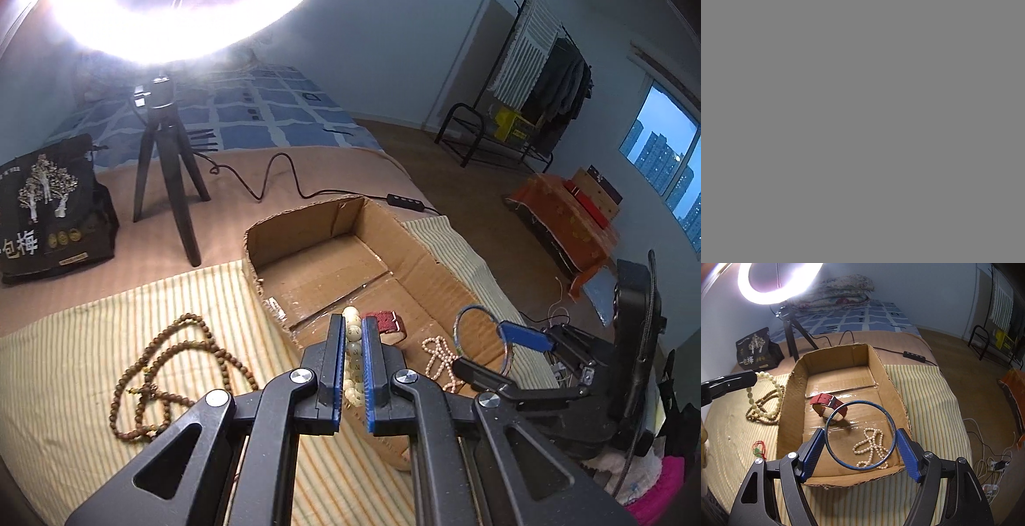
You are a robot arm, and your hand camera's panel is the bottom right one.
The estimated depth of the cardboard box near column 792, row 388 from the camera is 21.2 centimetres.
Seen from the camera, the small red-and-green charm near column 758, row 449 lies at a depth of 18.1 centimetres.
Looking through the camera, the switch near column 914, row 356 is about 32.6 centimetres away.
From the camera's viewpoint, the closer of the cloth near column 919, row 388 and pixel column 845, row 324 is the cloth near column 919, row 388.
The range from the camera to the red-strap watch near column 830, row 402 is 17.5 centimetres.
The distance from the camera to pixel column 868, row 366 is 29.8 centimetres.
